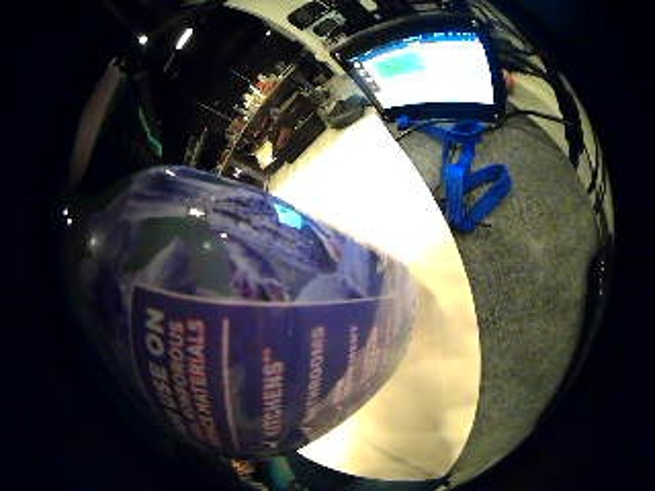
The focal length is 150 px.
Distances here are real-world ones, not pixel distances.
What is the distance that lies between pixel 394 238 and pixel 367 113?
1.36m

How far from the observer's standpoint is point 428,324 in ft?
0.25

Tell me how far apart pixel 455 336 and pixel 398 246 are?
2.78 inches

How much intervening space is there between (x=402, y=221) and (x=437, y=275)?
4.3 centimetres

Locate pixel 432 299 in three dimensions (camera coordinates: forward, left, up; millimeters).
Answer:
(80, -62, -39)

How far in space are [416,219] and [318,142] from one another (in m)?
1.54

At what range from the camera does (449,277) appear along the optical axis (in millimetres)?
77

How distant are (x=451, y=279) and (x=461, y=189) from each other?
5.3 centimetres

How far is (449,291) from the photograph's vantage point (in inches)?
2.94

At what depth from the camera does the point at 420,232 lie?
94mm

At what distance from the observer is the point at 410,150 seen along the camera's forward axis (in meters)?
0.12

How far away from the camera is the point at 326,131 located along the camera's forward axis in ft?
4.19

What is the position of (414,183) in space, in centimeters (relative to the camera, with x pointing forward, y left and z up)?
(10.0, -5.9, 3.9)

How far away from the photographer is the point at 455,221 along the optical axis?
0.256 feet

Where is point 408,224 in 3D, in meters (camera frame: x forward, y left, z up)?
(0.101, -0.053, 0.009)

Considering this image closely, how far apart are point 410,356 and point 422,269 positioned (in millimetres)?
60

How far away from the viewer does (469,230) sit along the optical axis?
0.08 m

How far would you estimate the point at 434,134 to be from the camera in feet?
0.32
